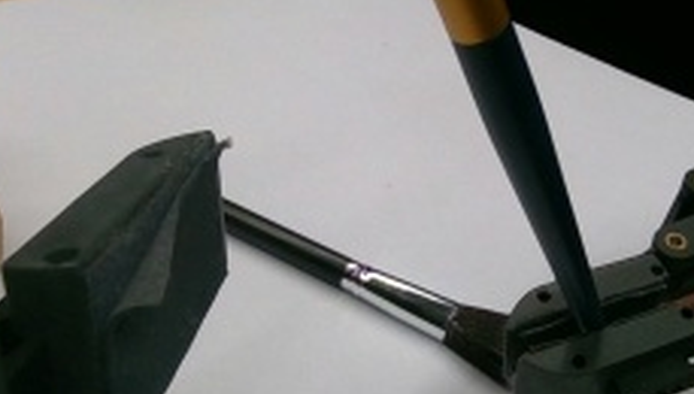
Is it pixel (259, 280) or pixel (86, 131) that's closer to the camera?
Answer: Pixel (259, 280)
In this picture, how far from the camera is pixel (610, 259) (inches)?
Answer: About 12.0 inches
What's the camera's distance to pixel (107, 143) (inches)?
Answer: About 12.7 inches
Check whether the distance from the camera to pixel (534, 43) is below 10 inches. (yes/no)
Answer: No
Based on this photo, what's the distance between pixel (534, 43) and pixel (259, 280) (inches)?
Answer: About 12.9 inches
What's the camera's distance to pixel (310, 140) (inches)?
Answer: About 13.7 inches
Estimate how far from the lens pixel (628, 231) is. Report lengths in inches.
Answer: About 12.7 inches
How far off is pixel (610, 259) from pixel (86, 131) (inches)?
Answer: About 10.2 inches
